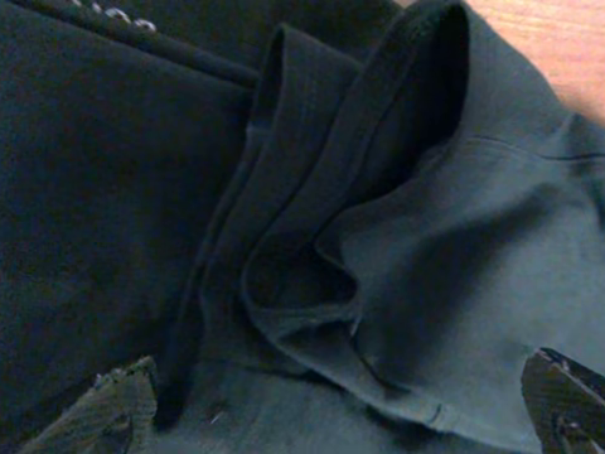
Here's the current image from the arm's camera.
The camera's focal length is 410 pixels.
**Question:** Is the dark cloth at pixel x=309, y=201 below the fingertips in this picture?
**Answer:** no

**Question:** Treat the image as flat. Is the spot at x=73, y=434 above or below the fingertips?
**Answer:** below

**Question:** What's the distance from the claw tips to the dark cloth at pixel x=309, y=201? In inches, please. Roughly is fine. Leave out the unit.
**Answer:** 2

